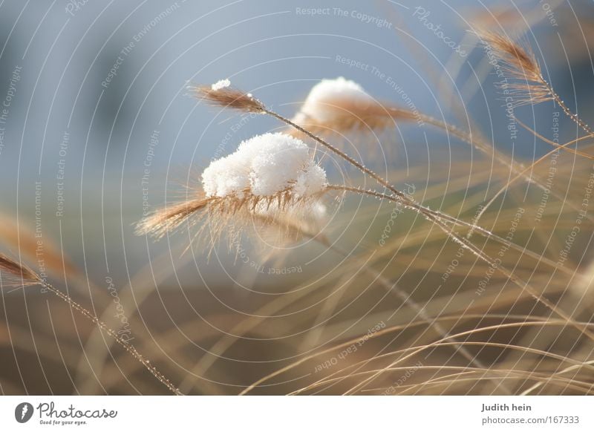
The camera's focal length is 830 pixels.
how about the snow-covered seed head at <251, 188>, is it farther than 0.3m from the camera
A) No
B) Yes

A

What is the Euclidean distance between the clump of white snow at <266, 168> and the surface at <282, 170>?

0.004m

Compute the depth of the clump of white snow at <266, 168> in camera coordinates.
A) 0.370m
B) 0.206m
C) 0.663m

B

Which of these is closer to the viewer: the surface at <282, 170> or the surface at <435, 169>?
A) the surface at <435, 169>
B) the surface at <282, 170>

B

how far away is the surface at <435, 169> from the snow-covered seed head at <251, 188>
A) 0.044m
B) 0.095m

B

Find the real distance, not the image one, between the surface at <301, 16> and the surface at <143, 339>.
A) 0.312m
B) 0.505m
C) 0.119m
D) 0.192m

C

